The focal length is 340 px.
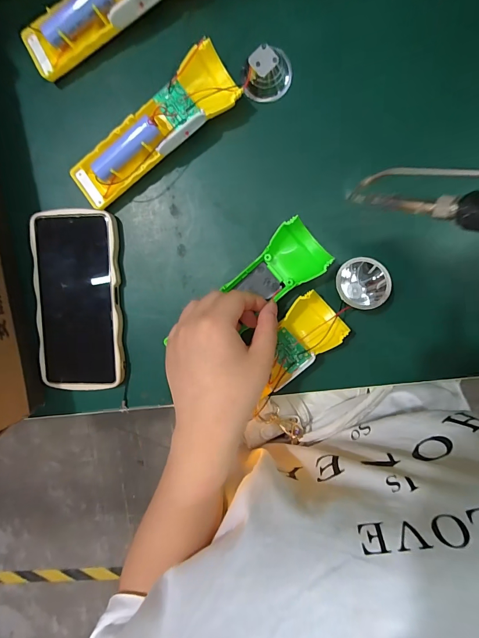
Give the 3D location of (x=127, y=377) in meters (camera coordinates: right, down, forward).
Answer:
(-0.112, 0.058, 0.341)

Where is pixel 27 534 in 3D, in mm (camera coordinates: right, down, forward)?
(-758, 770, 1220)

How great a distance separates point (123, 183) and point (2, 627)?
1.773m

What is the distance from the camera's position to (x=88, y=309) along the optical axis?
32.3 cm

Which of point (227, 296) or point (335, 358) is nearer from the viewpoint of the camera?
point (227, 296)

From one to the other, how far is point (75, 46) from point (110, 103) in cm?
4.7

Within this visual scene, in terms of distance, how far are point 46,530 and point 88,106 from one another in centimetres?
144.9

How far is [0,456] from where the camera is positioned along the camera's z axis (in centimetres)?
120.9

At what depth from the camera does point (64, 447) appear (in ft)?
3.882

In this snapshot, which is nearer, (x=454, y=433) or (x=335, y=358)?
(x=454, y=433)

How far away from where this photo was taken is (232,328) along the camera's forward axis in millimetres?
239

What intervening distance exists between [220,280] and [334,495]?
0.653ft

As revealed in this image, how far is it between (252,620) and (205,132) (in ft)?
1.110

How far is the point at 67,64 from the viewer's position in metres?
0.304

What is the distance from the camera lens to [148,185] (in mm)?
320

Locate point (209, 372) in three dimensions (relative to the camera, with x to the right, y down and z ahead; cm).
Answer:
(-2.0, 3.6, 23.2)

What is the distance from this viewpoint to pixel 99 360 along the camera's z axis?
32.8 centimetres

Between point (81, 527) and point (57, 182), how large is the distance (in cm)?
136.0

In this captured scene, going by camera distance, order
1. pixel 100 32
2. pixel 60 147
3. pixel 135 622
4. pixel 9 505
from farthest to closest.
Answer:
pixel 9 505
pixel 60 147
pixel 100 32
pixel 135 622

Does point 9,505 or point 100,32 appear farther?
point 9,505

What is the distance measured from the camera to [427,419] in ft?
0.845

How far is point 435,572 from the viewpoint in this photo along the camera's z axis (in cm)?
14.6

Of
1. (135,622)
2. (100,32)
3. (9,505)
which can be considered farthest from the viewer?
(9,505)
